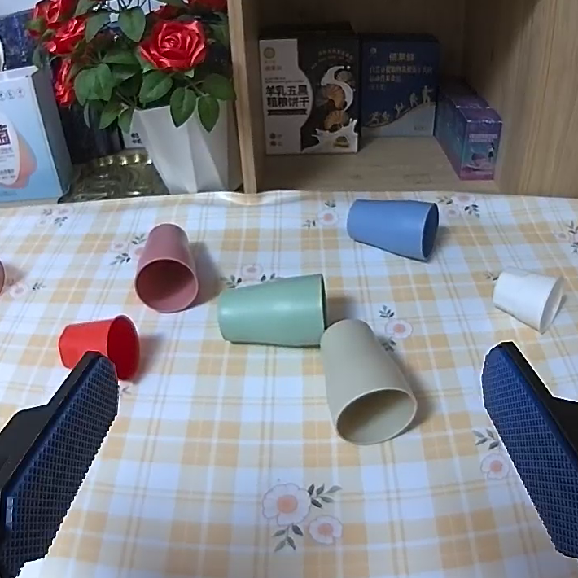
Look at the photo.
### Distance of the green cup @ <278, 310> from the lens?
approx. 0.478 m

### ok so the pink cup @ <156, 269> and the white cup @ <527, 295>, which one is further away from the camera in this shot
the pink cup

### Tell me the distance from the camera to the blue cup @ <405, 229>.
approx. 0.593 m

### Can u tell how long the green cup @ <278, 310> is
approx. 0.106 m

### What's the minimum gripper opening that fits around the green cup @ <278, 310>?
approx. 0.064 m

